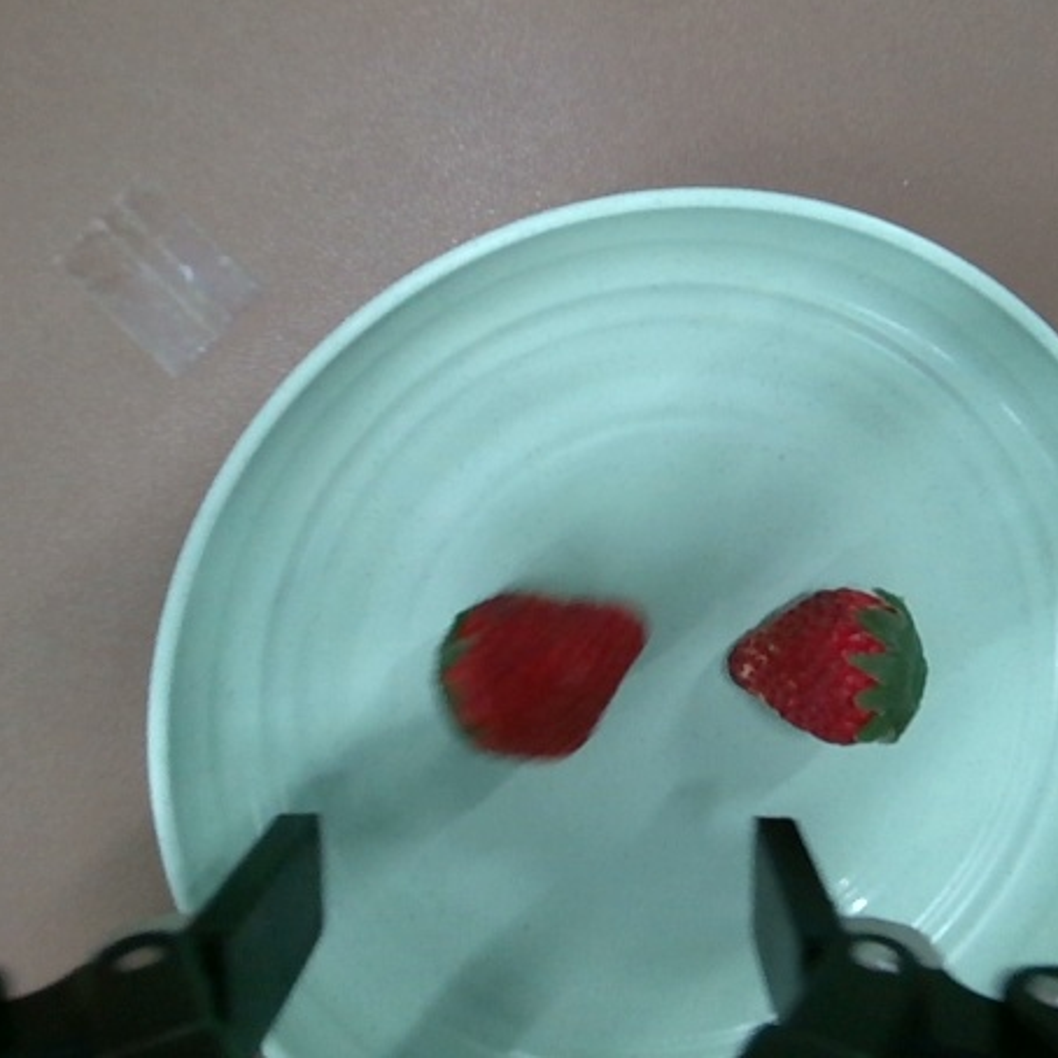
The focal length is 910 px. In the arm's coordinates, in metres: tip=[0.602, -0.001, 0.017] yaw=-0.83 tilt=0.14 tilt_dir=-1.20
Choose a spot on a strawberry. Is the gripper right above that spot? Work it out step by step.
Strawberry: pixel (833, 660)
Where the gripper would land: (531, 808)
Error right in the picture ~ 0.054 m
Error up in the picture ~ 0.034 m
Picture right, in the arm's axes = (cos(yaw), sin(yaw)) = (cos(-0.83), sin(-0.83)) = (0.675, -0.738)
Picture up, in the arm's axes = (-sin(yaw), cos(yaw)) = (0.738, 0.675)
Move = error right * picture right + error up * picture up = 0.054 * (0.675, -0.738) + 0.034 * (0.738, 0.675) = (0.062, -0.017) m
Goal = tip + move = (0.602, -0.001) + (0.062, -0.017) = (0.664, -0.018) m
Distance to move = sqrt(0.062**2 + (-0.017)**2) = 0.064 m
Lined up (within 0.02 m)? 0.064 >= 0.02, so no
